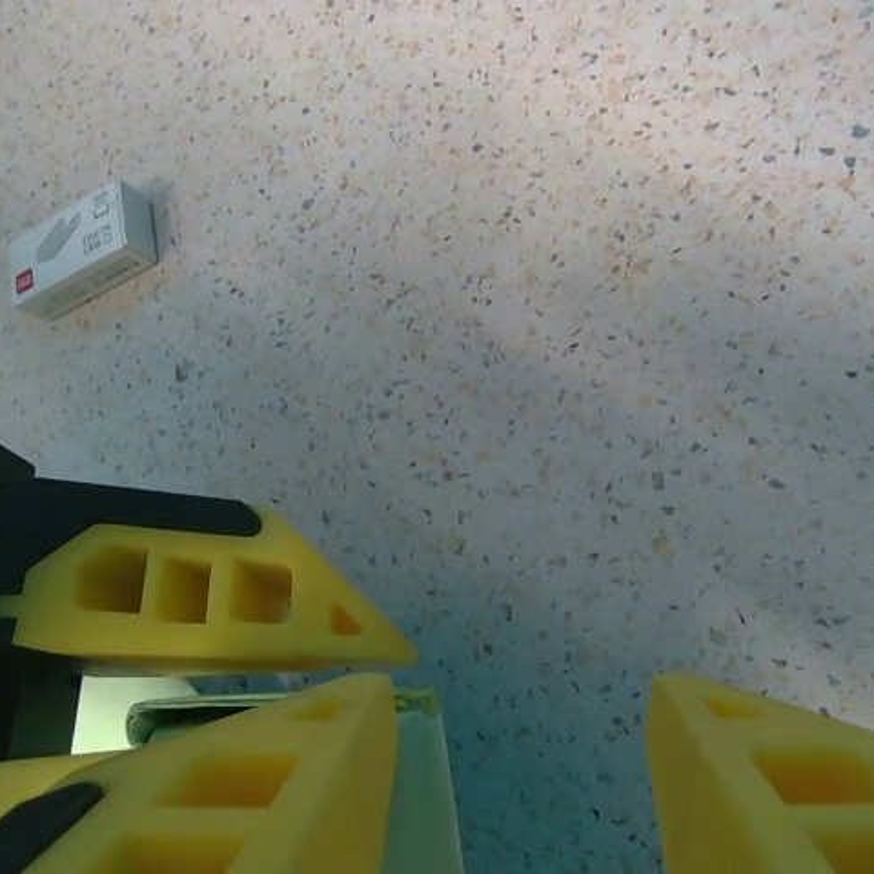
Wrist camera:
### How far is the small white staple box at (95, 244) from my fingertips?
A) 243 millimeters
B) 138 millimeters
A) 243 millimeters

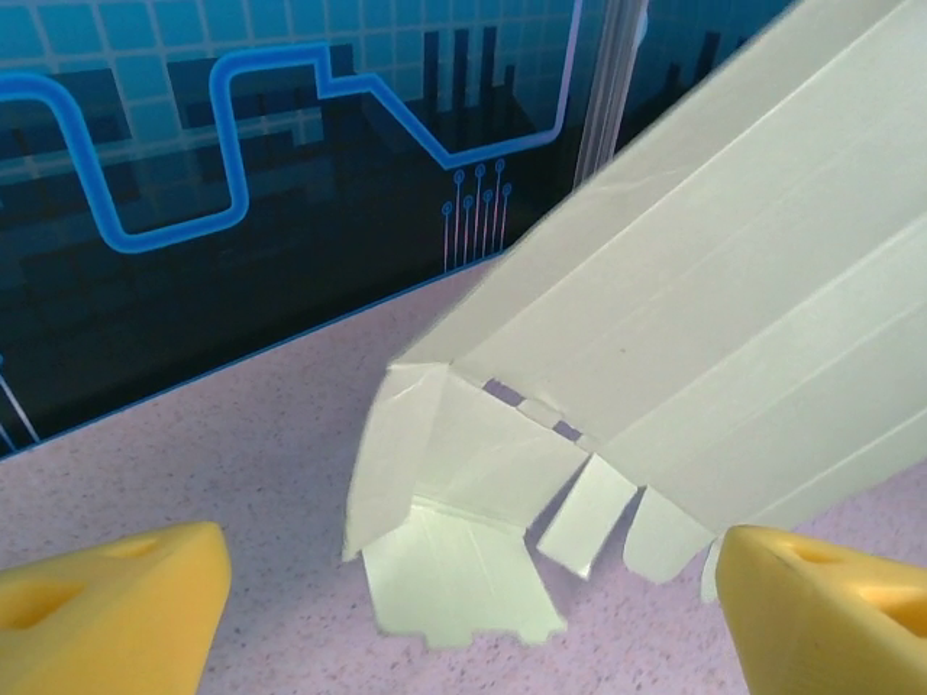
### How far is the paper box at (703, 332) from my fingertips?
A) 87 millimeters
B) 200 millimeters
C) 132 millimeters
C) 132 millimeters

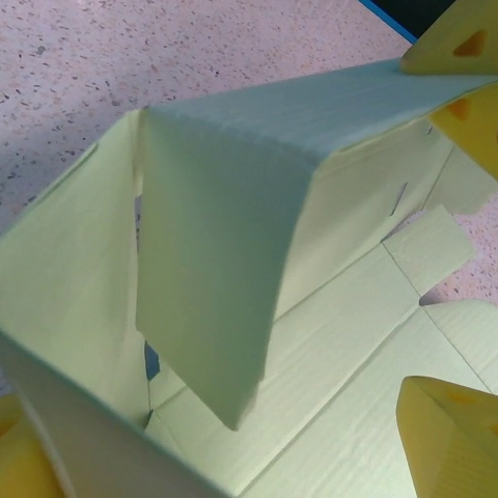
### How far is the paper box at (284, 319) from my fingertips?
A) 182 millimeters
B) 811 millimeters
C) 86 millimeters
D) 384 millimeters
C) 86 millimeters

